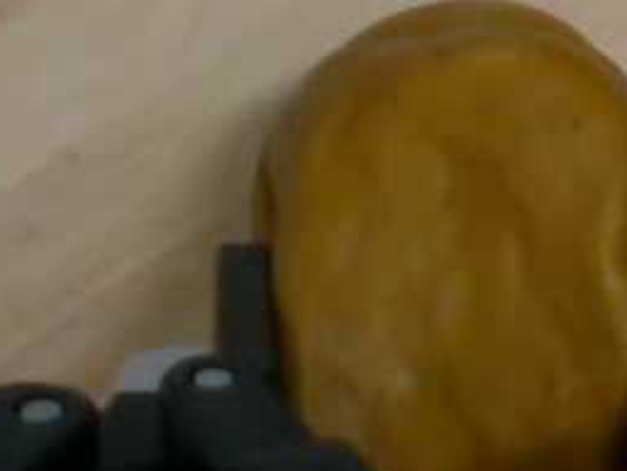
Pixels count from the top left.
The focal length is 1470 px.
(1) Depth of the potato located at (467, 262) from the viewer? I need it in inches. Number only.
Solution: 6.7
(2) Which is farther from the spot the photo was taken from, the point at (340, 289) or the point at (1, 272)?
Solution: point at (1, 272)
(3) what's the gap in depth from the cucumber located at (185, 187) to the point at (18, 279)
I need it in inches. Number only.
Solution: not in this picture
